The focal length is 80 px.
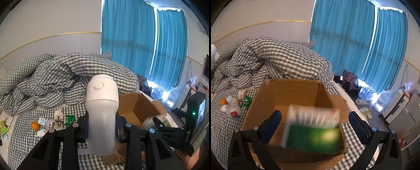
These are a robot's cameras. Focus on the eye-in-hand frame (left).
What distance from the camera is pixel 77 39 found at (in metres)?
1.059

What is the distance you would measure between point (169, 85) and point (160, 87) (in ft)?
1.177

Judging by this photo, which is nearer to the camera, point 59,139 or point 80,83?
point 59,139

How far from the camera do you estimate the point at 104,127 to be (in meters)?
0.080

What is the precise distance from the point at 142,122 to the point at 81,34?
4.454 ft

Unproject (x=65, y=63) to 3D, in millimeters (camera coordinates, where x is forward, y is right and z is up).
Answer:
(385, -192, 141)

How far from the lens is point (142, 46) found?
5.141ft

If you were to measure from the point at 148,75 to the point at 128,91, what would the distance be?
220.2cm

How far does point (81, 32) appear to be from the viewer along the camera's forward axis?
1018 mm

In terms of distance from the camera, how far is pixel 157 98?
4.926 ft

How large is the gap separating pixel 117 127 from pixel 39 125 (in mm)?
530

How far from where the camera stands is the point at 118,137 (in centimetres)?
7.0

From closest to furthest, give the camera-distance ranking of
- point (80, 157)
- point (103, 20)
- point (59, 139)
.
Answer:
point (59, 139) < point (80, 157) < point (103, 20)

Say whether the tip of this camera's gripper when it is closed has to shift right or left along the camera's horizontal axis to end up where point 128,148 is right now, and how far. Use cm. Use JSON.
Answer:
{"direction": "right", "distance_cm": 2.3}

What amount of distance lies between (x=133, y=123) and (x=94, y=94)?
1.364 feet

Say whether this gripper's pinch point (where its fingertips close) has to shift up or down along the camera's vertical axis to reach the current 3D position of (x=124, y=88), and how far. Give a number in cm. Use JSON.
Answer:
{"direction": "up", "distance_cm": 3.9}

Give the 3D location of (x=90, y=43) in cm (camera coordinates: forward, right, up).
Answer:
(116.5, -18.5, 75.0)

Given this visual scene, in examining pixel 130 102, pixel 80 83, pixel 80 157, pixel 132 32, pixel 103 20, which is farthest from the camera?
pixel 132 32

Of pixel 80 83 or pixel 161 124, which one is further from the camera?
pixel 80 83

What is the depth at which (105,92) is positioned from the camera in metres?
0.091

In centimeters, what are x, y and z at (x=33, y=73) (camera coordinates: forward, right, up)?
(44.7, -51.7, 12.3)

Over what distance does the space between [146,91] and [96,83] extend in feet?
6.334

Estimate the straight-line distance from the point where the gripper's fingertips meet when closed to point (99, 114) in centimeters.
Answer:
4.6

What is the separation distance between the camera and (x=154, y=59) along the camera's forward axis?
1.807 metres

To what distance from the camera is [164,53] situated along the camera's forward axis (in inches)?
57.90

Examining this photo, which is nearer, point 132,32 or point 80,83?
point 80,83

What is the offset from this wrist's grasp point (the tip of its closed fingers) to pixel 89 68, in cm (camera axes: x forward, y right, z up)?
(25.7, -6.1, 13.9)
